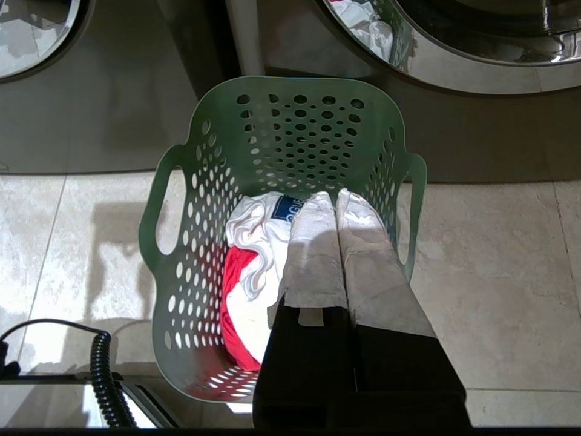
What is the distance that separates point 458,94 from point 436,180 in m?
0.263

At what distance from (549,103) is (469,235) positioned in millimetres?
284

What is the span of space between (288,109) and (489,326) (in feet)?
1.660

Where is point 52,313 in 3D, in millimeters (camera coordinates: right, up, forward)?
(-429, -172, 709)

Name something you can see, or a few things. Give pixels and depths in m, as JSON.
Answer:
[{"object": "clothes", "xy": [252, 254], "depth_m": 0.612}, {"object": "laundry basket", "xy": [282, 140], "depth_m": 0.612}]

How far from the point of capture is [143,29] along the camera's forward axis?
46.9 cm

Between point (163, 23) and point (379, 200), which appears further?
point (379, 200)

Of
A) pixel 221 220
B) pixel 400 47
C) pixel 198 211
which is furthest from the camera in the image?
pixel 221 220

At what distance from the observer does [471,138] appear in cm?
60.1

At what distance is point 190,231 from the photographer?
1.590ft

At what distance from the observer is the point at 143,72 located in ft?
1.755

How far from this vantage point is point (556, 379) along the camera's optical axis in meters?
0.639

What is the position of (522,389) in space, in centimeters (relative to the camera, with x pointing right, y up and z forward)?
(38.8, -28.7, 63.6)

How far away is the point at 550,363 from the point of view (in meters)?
0.647

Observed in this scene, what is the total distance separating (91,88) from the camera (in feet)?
1.825

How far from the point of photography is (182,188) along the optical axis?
30.93 inches

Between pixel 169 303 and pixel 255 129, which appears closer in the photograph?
pixel 169 303

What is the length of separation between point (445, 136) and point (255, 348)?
1.432 feet
